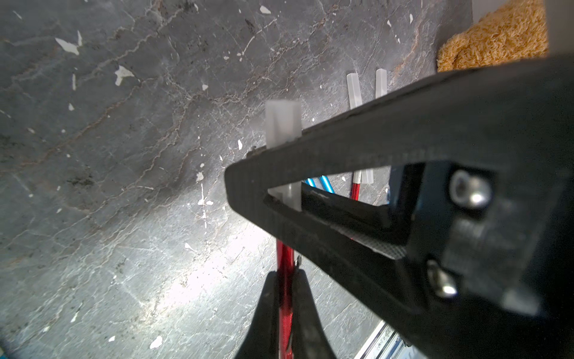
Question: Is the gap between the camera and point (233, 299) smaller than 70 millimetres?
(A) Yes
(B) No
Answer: B

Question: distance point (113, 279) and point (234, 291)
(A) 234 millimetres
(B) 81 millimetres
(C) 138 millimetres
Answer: B

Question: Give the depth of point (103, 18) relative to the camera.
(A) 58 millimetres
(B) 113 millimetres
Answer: B

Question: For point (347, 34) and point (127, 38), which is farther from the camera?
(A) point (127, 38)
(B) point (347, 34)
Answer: B

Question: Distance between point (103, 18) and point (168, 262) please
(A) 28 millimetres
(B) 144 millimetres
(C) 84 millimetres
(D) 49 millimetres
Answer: B

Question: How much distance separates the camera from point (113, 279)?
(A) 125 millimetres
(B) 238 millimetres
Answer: A

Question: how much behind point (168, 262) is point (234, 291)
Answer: 26 millimetres

